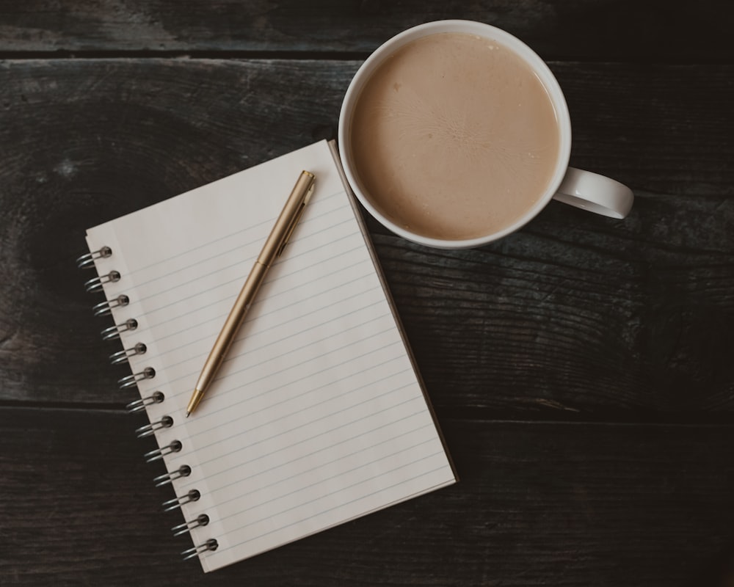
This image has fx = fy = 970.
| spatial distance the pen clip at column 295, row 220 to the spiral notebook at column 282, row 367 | 0.07 meters |
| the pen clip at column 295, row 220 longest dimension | 0.04 meters |
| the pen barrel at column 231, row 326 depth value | 0.49 meters |
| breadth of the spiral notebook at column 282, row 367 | 0.14 meters |
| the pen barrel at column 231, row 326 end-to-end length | 0.07 meters |
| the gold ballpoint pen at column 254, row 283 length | 0.14 meters |
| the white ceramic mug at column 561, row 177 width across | 0.10 meters |
